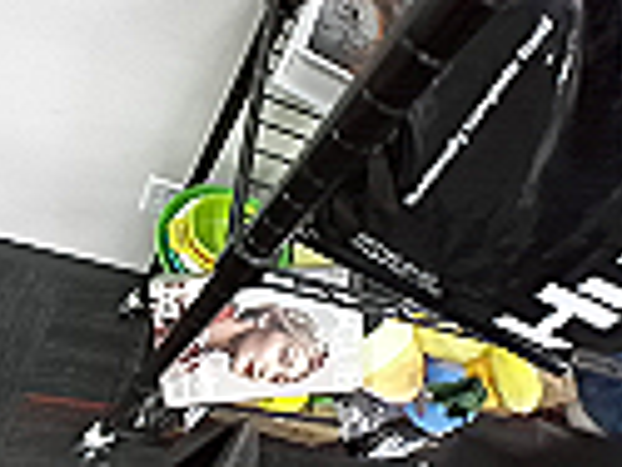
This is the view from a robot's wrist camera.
- Find the distance between the spot at pixel (x=2, y=360) and the camera. [centimeters] Round it. Say it as you would aloud.
- One hundred one centimetres.
- Which is at less depth: the spot at pixel (x=226, y=380) or the spot at pixel (x=72, y=345)?
- The spot at pixel (x=226, y=380).
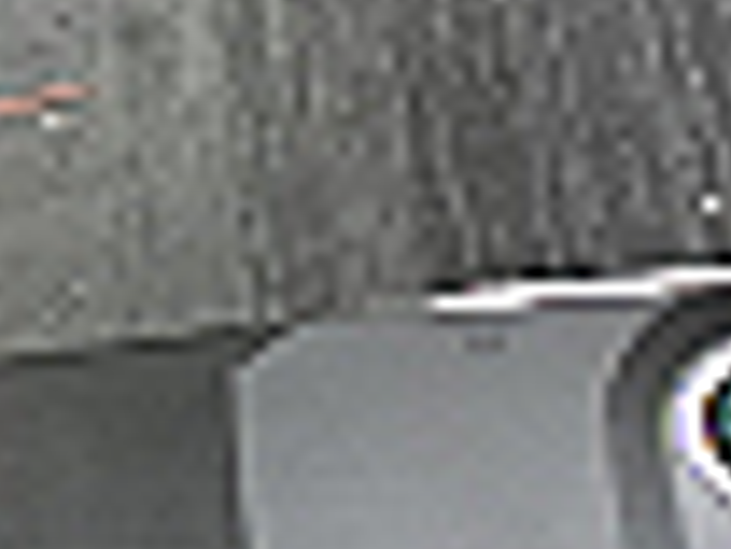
- Find the distance between the spot at pixel (x=344, y=246) and the camera. [centimeters] Round it. Say it as you would aloud.
- Seventy-four centimetres.
- Which is at less depth: the spot at pixel (x=386, y=541) or the spot at pixel (x=260, y=119)?
- The spot at pixel (x=386, y=541).
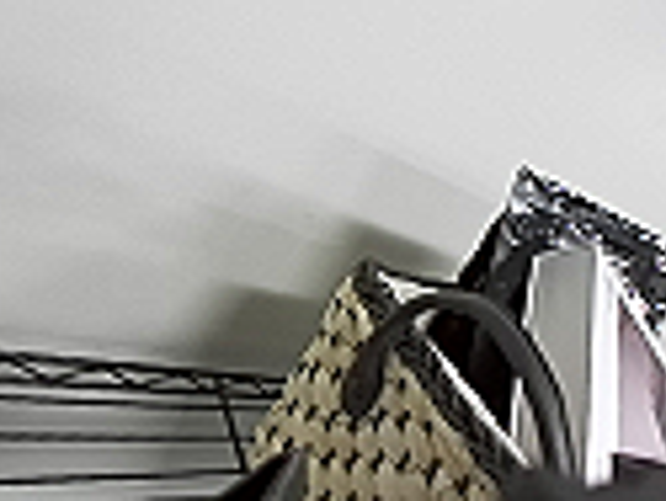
- Find the distance between the spot at pixel (x=221, y=98) and the camera. [centimeters] Round it. Say it as you would aloud.
- Thirty-six centimetres.
- Which is at less depth: the spot at pixel (x=412, y=66) or the spot at pixel (x=173, y=55)?
- The spot at pixel (x=173, y=55).
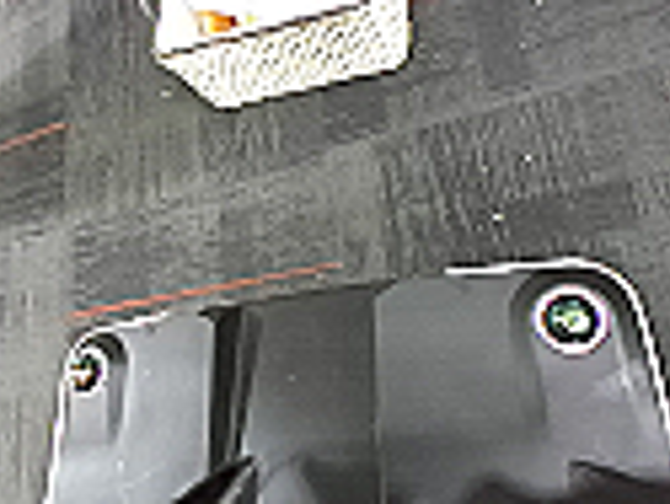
- Find the distance between the spot at pixel (x=469, y=163) and the camera. [centimeters] Round it. Say it as you would aloud.
- Seventy-two centimetres.
- Which is at less depth: the spot at pixel (x=211, y=286) or the spot at pixel (x=576, y=147)?
- The spot at pixel (x=576, y=147).
